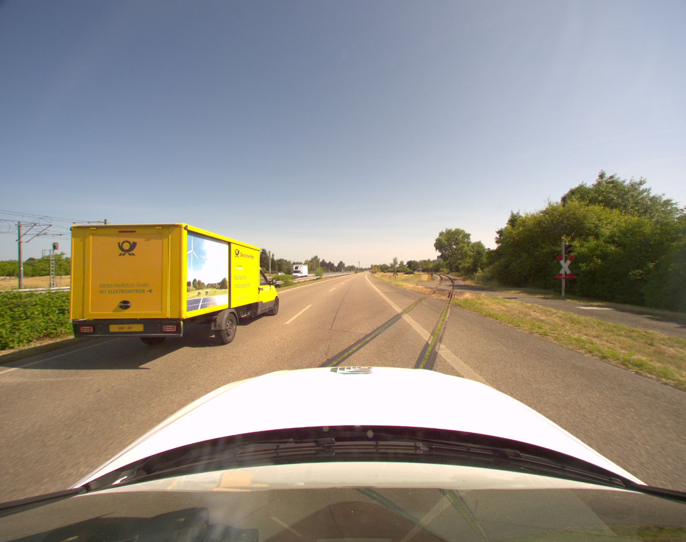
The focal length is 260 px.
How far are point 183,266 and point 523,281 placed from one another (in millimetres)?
22881

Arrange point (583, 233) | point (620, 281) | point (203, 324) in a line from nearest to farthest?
point (203, 324) < point (620, 281) < point (583, 233)

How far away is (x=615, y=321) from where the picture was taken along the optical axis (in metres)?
7.12

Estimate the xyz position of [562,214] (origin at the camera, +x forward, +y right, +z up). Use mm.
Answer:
(17421, 14599, 3662)

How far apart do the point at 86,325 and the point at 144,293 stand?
0.63 m

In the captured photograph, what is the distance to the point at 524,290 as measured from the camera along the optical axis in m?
15.6

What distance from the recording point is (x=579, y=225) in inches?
679

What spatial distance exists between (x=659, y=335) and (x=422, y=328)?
206 inches

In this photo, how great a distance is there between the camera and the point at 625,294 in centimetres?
1228

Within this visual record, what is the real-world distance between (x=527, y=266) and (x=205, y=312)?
69.4 feet

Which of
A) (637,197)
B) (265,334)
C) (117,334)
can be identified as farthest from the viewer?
(637,197)

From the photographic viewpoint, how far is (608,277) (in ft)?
41.8

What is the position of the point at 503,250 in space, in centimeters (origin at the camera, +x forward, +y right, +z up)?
(2236, 1353, 161)

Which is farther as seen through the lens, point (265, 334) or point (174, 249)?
point (265, 334)

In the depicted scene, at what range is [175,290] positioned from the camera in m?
3.90

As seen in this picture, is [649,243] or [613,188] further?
[613,188]

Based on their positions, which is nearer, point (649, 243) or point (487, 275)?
point (649, 243)

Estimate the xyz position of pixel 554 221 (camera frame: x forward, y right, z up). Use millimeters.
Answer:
(17833, 14339, 3323)

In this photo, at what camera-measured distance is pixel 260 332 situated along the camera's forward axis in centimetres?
615

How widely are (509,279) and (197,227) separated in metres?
23.4

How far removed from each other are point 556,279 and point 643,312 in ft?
25.9

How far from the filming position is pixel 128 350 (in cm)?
307

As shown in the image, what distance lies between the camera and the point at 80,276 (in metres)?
3.03
